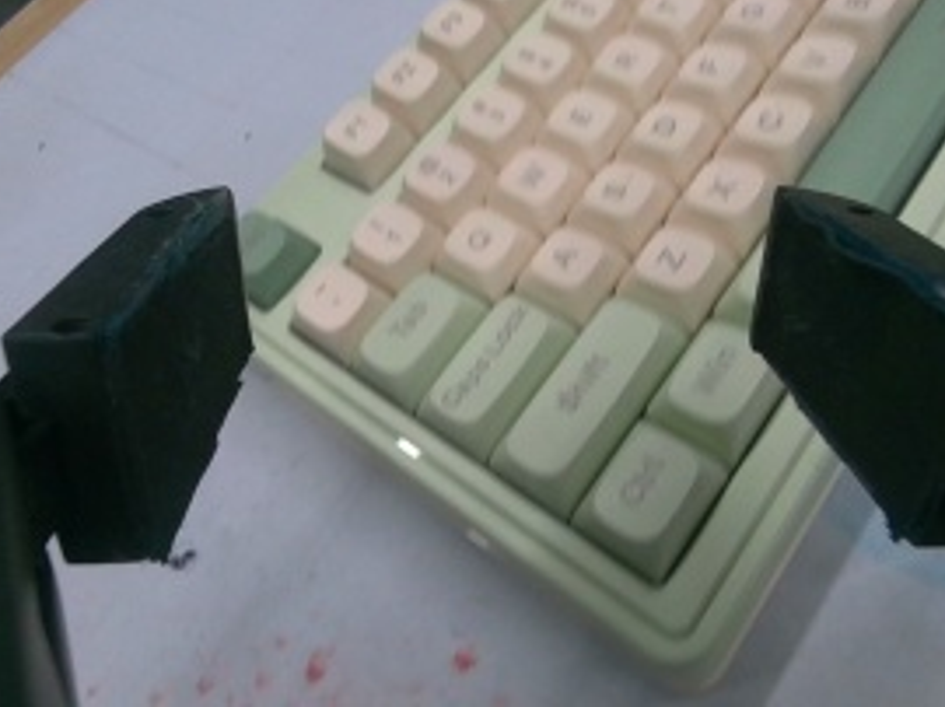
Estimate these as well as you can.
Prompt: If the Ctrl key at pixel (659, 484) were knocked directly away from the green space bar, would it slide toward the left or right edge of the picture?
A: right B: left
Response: B: left

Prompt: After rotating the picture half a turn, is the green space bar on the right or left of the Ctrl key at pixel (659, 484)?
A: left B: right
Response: A: left

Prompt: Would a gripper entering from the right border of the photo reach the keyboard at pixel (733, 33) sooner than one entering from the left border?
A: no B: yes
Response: B: yes

